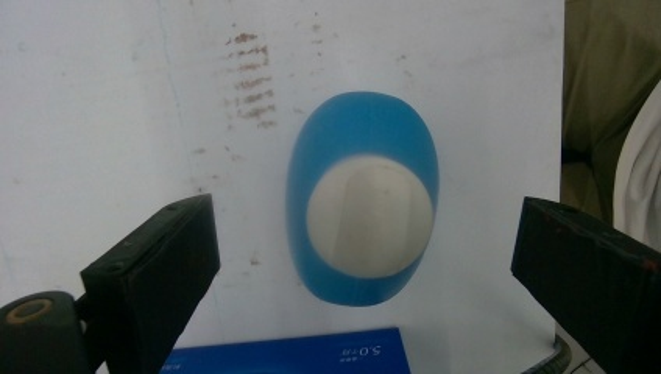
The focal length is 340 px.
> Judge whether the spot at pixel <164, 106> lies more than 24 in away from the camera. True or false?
False.
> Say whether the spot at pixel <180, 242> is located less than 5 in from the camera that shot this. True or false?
True.
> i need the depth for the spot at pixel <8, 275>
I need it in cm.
Roughly 29.7 cm from the viewpoint.
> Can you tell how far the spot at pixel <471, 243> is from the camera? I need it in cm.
Somewhere near 28.6 cm.
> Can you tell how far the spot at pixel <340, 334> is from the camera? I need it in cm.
30.1 cm or so.
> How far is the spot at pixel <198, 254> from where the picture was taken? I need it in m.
Its depth is about 0.087 m.
